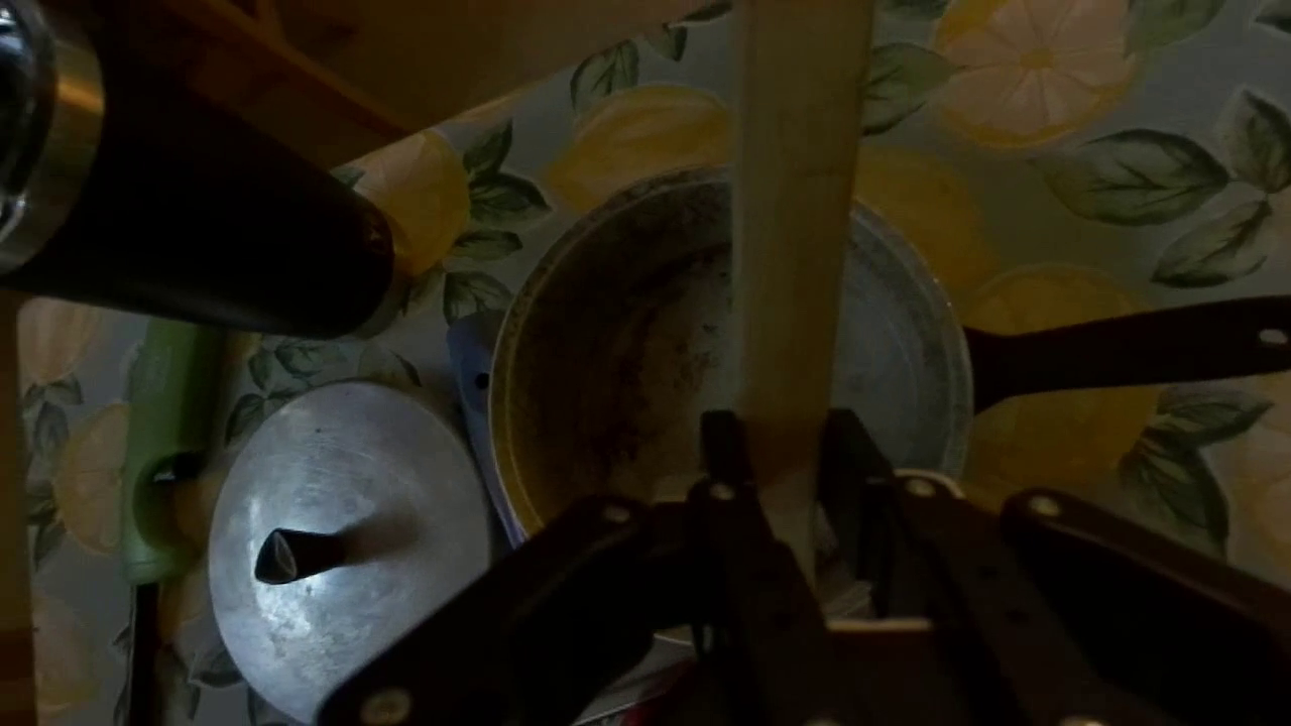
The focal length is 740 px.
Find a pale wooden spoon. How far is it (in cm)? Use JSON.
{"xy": [797, 203], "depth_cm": 13.0}
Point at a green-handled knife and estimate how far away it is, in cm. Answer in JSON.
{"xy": [166, 453], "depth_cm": 38.0}
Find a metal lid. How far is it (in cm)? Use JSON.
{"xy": [343, 474], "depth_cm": 33.5}
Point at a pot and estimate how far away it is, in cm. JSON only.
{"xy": [908, 291], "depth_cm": 24.9}
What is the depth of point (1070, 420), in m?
0.268
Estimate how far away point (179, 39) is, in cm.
93.0
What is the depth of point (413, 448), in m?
0.328
